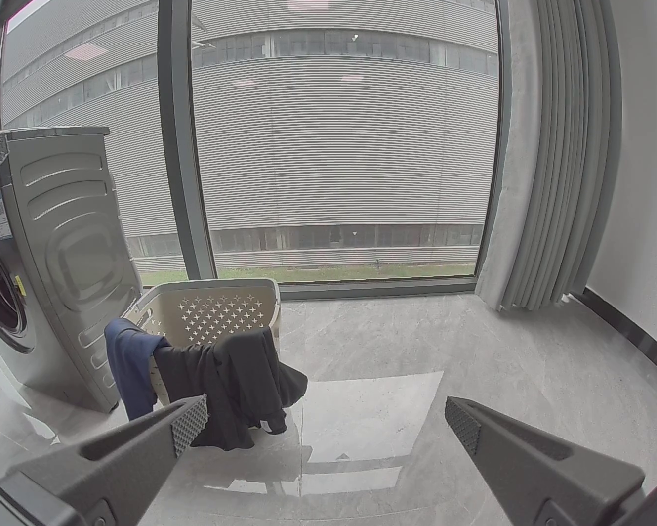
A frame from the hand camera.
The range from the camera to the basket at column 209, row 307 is 0.704 m.
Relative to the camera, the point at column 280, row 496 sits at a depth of 0.449 m.
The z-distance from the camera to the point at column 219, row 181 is 1.074 m.
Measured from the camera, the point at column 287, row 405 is 0.534 m away.
